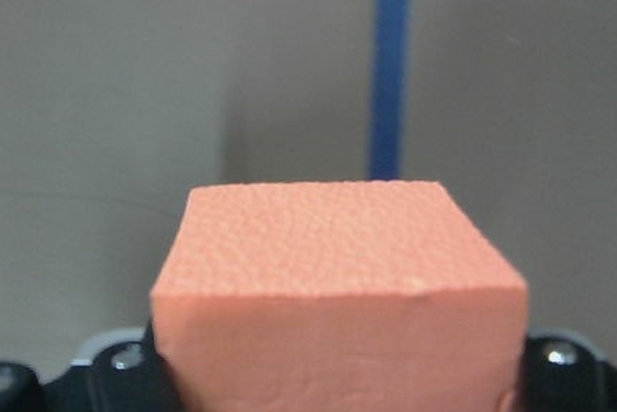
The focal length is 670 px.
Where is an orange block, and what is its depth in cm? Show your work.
Location: (341, 323)
Endpoints: (154, 329), (525, 329)
Span in pixels = 525 - 154 = 371 px
Real span ~ 5.9 cm
Distance = focal length * real span / span in pixels = 670 * 5.9 / 371 = 10.7 cm
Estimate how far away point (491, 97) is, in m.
0.200
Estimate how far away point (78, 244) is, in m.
0.211
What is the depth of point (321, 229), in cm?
13.2
